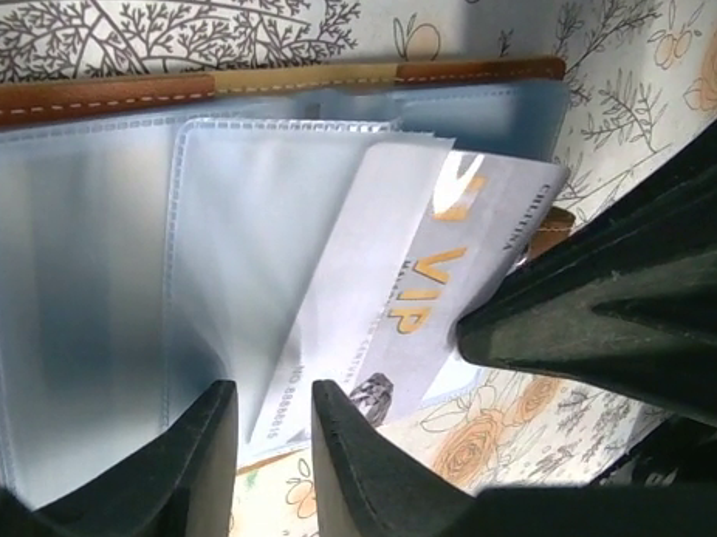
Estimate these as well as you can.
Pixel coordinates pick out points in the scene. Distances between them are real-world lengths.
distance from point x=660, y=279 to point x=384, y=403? About 2.9 inches.
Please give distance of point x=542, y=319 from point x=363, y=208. About 2.1 inches.
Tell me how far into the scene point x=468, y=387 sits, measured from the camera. About 8.2 inches.
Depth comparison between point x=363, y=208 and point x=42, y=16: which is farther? Point x=363, y=208.
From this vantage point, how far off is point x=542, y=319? About 6.4 inches.
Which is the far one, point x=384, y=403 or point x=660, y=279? Point x=384, y=403.
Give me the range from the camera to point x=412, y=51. About 5.8 inches.
